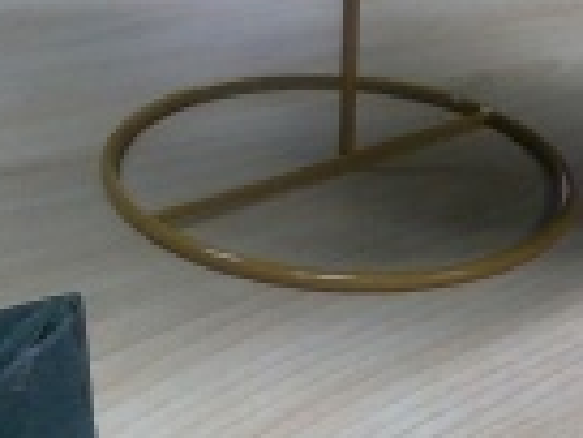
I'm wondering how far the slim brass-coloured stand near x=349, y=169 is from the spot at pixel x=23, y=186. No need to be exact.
~11 cm.
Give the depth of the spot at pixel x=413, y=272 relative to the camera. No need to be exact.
~26 cm.
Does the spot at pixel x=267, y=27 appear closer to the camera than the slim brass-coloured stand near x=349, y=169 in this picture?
No.
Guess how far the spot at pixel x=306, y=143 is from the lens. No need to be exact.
~34 cm.
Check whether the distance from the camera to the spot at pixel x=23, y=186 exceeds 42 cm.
No.
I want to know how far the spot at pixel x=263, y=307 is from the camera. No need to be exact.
~25 cm.
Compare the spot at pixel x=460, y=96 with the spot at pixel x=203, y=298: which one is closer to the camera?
The spot at pixel x=203, y=298.
